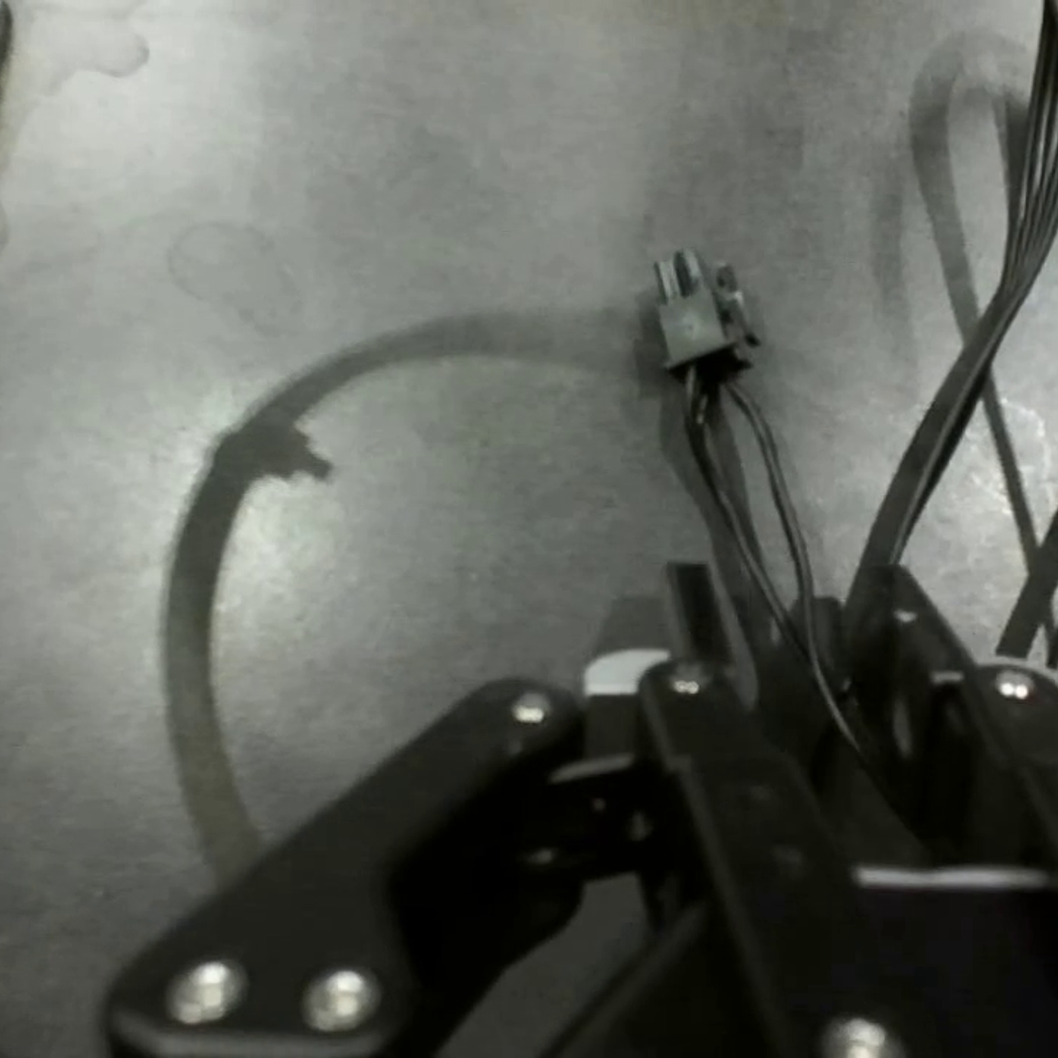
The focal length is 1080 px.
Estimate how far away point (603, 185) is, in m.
0.205
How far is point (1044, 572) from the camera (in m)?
0.191
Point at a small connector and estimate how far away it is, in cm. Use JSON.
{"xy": [710, 332], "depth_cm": 19.0}
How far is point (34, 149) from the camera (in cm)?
21.2
